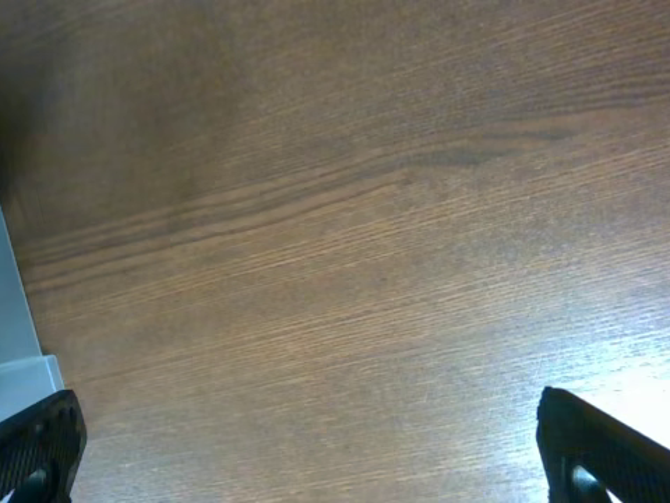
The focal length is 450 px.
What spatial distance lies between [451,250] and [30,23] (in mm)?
337

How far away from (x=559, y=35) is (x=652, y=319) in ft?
0.59

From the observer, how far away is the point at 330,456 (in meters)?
0.29

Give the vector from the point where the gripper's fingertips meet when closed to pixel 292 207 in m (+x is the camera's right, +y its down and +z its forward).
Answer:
(-0.021, -0.063, 0.201)

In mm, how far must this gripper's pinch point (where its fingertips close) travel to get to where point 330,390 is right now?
207

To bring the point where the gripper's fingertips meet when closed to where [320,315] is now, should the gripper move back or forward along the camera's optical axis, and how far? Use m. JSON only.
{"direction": "forward", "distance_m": 0.200}

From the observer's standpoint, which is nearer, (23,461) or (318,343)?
(23,461)

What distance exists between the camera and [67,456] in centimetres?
8.7

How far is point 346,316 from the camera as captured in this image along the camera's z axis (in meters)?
0.29

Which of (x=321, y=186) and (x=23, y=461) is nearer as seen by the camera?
(x=23, y=461)

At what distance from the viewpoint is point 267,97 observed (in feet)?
0.97

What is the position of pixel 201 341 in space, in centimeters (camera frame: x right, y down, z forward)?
(-9.0, 6.1, 30.0)

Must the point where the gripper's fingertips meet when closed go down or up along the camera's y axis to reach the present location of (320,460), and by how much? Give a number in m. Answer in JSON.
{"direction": "down", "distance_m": 0.101}

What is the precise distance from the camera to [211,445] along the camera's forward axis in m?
0.30

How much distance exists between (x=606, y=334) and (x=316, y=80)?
0.24m

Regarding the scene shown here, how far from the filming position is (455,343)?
289 millimetres

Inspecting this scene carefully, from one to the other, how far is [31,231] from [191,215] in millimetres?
122

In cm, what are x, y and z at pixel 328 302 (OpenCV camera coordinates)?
(-0.5, 3.3, 29.4)

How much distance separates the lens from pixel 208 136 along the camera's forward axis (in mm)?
299

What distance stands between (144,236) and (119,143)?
2.68 inches

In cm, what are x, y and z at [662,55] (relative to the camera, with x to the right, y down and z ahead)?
(19.2, -11.6, 28.0)

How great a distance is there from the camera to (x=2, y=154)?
31.0 centimetres

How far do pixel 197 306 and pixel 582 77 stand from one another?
0.923 feet

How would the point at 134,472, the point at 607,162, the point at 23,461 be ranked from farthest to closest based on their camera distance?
the point at 134,472 → the point at 607,162 → the point at 23,461

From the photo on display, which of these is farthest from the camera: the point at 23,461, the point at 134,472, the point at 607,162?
the point at 134,472

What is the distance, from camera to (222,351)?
0.30m
